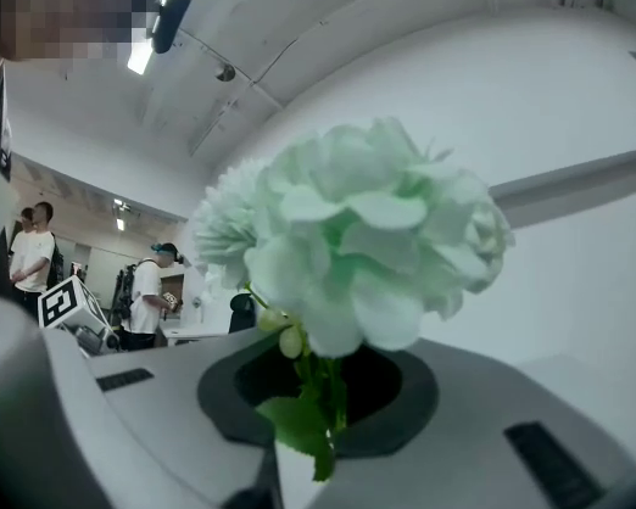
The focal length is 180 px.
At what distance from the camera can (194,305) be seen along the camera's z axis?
205.0 centimetres

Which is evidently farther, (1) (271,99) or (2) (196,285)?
(2) (196,285)

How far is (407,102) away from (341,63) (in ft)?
3.22

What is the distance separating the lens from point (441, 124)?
637 millimetres

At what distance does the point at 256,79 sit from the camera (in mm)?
1233

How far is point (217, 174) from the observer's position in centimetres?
234.8

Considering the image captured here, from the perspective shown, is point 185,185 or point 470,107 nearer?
point 470,107

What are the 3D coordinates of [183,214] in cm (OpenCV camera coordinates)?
(-184.7, -49.5, 217.8)

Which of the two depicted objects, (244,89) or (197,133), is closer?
(244,89)

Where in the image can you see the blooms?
[355, 244]

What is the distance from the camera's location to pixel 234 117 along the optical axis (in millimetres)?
1687

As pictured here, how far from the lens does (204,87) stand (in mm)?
1329

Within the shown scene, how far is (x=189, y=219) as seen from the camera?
7.419 feet

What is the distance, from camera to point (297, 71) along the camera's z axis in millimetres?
1205

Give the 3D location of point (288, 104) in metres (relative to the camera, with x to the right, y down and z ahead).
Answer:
(-0.336, -1.572, 1.555)

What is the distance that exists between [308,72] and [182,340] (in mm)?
2639

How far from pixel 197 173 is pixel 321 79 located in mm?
2162

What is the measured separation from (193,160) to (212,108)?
926 mm
